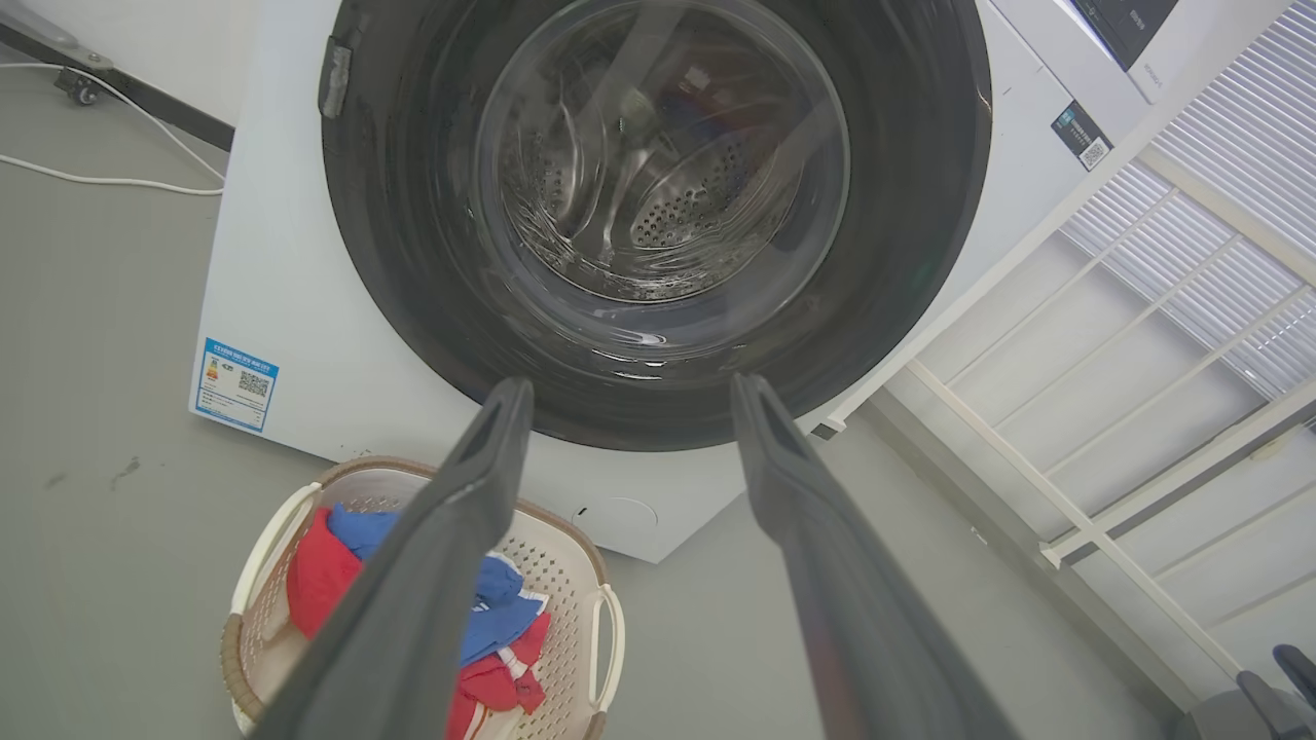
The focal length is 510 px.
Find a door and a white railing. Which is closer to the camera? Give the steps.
Door: pixel (412, 225), depth ≈ 38.7 cm
White railing: pixel (1093, 532), depth ≈ 156.7 cm
Depths: 38.7 < 156.7
Answer: door
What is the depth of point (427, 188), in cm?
37.9
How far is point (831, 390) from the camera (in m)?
0.481
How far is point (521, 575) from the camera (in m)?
0.560
